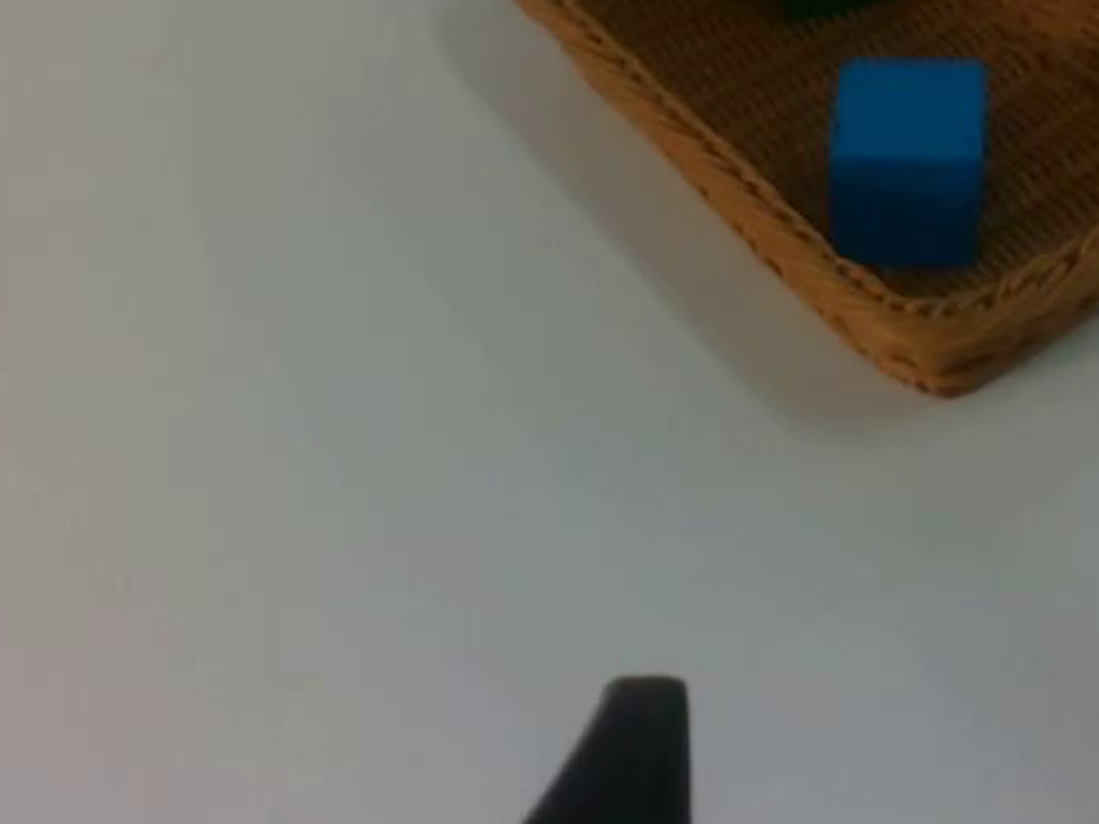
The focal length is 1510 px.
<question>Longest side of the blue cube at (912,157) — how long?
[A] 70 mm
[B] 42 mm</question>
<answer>[A]</answer>
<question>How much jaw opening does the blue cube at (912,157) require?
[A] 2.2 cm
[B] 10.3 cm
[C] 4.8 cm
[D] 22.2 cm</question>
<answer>[C]</answer>
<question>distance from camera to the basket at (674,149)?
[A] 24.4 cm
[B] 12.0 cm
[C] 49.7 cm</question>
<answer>[C]</answer>
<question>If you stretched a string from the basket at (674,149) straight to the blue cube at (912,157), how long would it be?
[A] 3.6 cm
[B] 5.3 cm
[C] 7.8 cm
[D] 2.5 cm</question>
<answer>[C]</answer>
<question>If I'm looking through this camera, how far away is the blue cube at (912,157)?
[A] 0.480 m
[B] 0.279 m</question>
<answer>[A]</answer>
